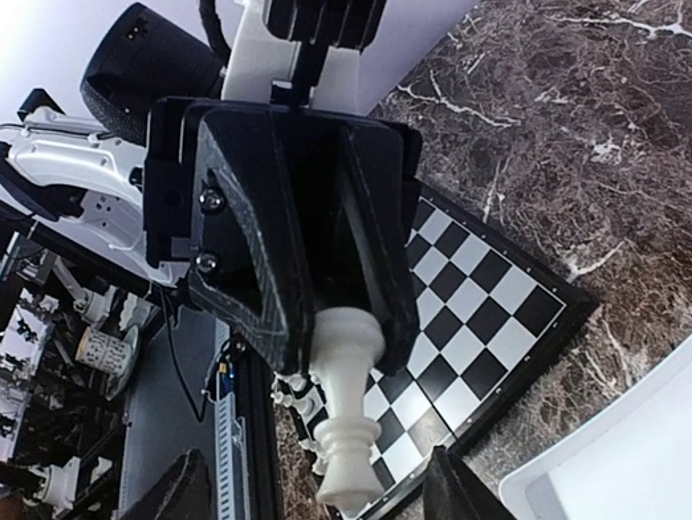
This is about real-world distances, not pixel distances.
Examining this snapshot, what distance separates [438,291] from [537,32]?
0.353 meters

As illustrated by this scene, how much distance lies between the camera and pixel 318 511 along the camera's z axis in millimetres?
398

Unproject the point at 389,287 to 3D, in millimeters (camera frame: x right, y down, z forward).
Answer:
(10, 6, 101)

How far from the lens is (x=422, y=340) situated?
394 mm

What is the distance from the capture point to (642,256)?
0.289 m

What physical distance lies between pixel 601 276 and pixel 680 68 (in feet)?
0.707

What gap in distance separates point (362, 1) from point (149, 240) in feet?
0.363

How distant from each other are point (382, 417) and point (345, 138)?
308mm

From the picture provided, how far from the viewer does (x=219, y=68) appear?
20.2cm

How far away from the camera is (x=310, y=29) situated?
122 mm

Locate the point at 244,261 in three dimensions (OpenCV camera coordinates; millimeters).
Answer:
(-32, 1, 140)

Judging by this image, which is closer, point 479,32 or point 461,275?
point 461,275

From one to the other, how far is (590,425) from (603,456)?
0.036m

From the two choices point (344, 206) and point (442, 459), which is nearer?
point (442, 459)

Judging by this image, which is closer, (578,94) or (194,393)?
(578,94)

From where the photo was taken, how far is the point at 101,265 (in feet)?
2.752

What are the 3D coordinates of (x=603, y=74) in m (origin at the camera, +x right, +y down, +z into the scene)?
(0.262, -0.181, 0.381)

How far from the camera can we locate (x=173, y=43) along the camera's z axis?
0.189 meters

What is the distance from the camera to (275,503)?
1.465 ft

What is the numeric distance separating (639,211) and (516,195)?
0.422 feet

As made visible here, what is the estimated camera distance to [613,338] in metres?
0.282

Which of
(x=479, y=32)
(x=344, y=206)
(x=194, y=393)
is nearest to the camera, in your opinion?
(x=344, y=206)

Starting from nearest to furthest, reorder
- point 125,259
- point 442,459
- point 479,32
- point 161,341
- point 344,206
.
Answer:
point 442,459, point 344,206, point 479,32, point 125,259, point 161,341
